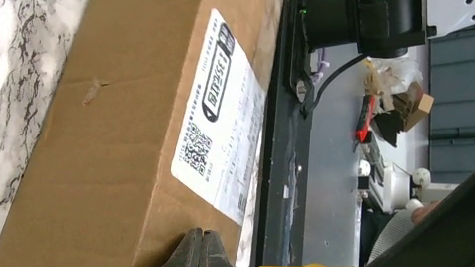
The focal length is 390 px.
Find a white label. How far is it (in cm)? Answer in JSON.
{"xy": [214, 156], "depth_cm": 16.2}
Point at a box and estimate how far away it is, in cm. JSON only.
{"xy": [143, 155], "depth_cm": 13.5}
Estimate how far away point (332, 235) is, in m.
0.671
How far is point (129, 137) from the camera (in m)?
0.141
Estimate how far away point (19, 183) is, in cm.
16.4
